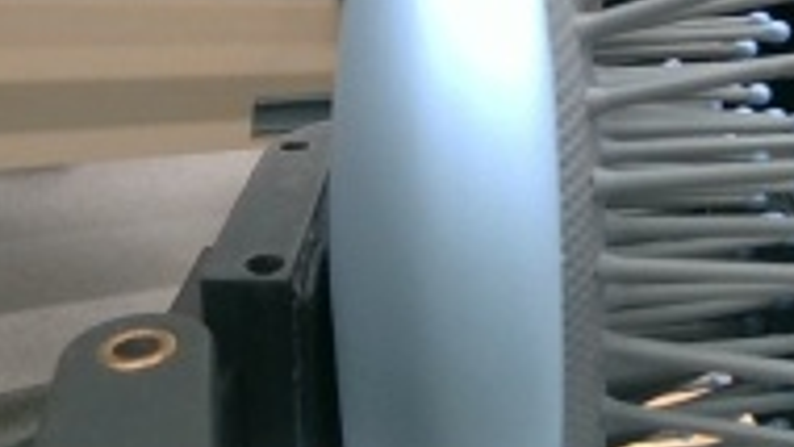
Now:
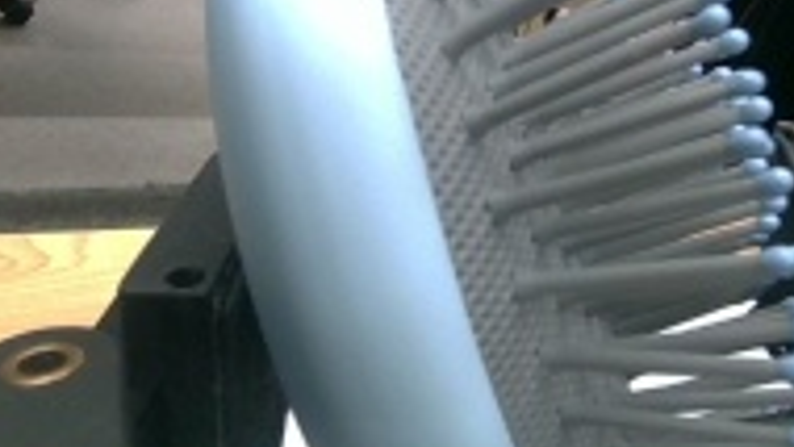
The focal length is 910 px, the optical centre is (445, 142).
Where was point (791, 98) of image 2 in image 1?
hidden
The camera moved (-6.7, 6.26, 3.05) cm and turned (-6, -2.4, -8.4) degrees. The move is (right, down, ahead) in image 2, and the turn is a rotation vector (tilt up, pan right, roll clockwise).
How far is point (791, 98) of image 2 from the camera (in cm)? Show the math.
Match in image 1: hidden, so can't triangulate
Depth ≈ 142.4 cm
